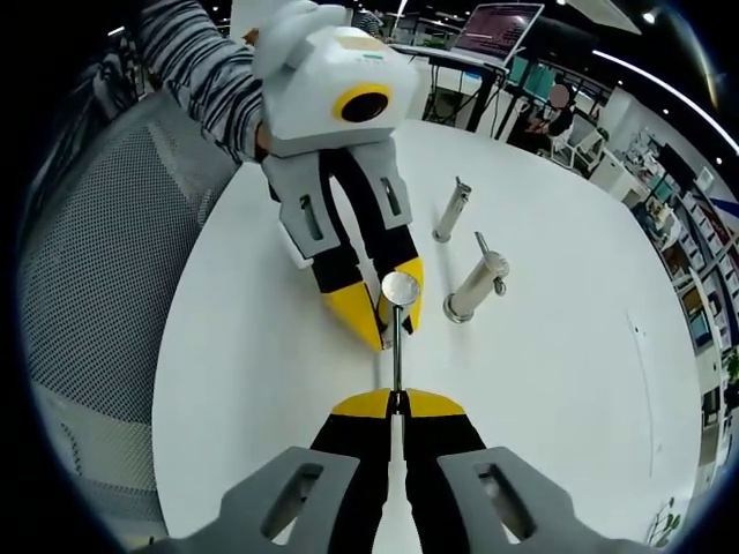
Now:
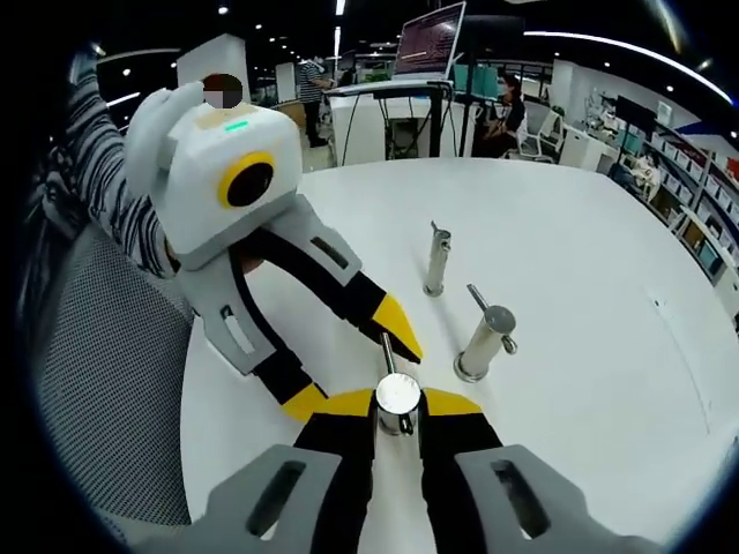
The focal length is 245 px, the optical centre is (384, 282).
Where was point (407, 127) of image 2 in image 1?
[450, 99]
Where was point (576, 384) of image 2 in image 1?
[546, 361]
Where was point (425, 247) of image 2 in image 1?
[445, 198]
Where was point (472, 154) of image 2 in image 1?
[508, 141]
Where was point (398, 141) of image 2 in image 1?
[438, 109]
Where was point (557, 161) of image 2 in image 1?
[586, 178]
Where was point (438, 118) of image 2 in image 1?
[483, 99]
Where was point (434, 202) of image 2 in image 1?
[461, 168]
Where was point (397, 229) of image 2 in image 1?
[422, 179]
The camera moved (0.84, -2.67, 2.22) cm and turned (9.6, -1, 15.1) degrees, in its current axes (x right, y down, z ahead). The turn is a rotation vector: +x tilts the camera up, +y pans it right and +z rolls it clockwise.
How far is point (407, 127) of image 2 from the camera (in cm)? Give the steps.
In image 1: (450, 99)
Lens distortion: too large to triangulate
Estimated depth ~ 202.2 cm
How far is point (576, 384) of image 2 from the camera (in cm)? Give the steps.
In image 1: (546, 361)
Lens distortion: too large to triangulate
Estimated depth ~ 14.4 cm
